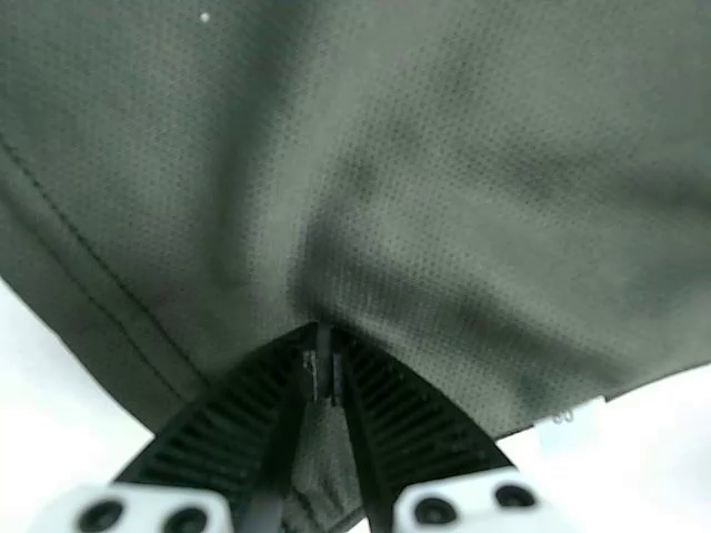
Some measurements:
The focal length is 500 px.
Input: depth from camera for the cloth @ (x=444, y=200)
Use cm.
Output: 11.3 centimetres
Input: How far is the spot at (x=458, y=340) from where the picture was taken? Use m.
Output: 0.126 metres
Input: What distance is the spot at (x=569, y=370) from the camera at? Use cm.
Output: 12.6 centimetres
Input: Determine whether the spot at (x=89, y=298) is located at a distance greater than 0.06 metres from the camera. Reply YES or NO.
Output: YES
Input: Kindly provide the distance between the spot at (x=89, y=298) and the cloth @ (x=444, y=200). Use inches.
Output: 3.4 inches
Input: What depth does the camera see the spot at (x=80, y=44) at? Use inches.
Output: 3.8 inches
